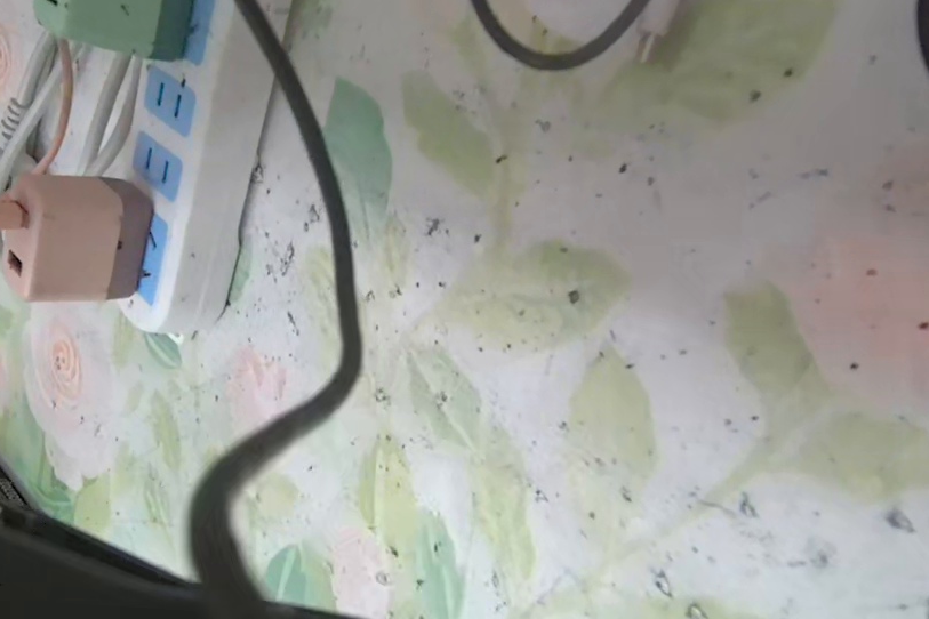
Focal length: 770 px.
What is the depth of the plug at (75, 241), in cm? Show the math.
True span ≈ 4.4 cm
Edge pixels: (73, 300), (79, 176)
Span in the image = √((79 − 73)² + (300 − 176)²) = 124 px
Depth = focal length × true span / span in the image = 770 × 4.4 / 124 = 27.3 cm
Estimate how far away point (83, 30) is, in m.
0.25
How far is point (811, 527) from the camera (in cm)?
17.3
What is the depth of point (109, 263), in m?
0.29
